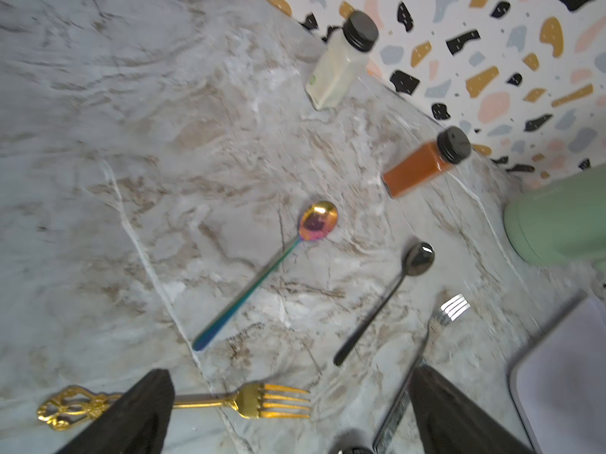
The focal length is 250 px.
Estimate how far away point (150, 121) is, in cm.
27.3
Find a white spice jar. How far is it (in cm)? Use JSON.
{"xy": [344, 60], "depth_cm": 30.1}
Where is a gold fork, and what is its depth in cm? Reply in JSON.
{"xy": [76, 405], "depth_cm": 18.8}
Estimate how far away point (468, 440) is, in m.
0.06
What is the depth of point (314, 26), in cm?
42.1
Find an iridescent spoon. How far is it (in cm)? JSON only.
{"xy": [319, 220], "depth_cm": 29.8}
